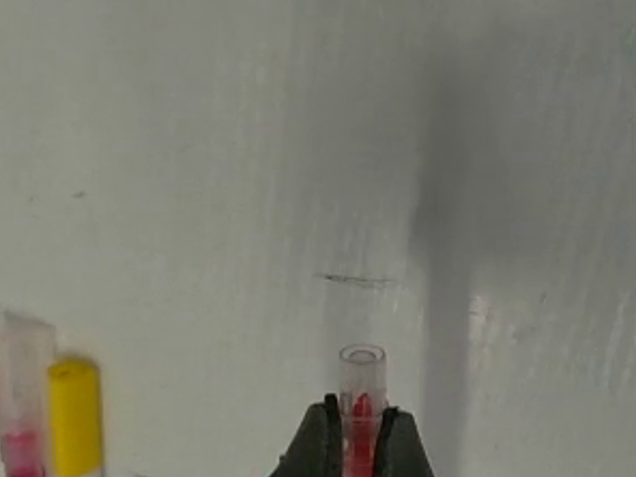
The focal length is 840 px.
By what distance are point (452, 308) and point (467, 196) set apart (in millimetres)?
27

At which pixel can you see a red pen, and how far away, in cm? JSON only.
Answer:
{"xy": [24, 441], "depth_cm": 23.7}

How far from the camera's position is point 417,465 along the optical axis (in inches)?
4.38

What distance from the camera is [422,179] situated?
0.608 feet

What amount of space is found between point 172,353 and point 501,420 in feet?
0.280

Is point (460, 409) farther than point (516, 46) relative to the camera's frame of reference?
Yes

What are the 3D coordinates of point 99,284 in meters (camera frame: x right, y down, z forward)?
(-0.055, 0.012, 0.219)

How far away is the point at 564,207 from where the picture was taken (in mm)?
178

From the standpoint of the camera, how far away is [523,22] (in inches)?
6.68

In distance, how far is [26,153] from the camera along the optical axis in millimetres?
213

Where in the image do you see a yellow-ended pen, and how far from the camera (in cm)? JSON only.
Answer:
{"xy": [76, 454], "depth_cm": 23.1}

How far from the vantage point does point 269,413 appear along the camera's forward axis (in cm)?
21.6

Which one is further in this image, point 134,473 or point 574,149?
point 134,473

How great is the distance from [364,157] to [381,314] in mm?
37

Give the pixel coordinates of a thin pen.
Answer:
(359, 374)

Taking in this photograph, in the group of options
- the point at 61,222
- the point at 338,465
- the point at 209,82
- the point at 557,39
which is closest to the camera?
the point at 338,465

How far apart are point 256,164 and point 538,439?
0.093m

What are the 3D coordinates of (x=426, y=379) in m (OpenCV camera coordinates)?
(0.026, 0.034, 0.200)

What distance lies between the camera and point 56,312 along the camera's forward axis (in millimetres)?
226

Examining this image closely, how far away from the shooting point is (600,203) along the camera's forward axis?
6.89 inches
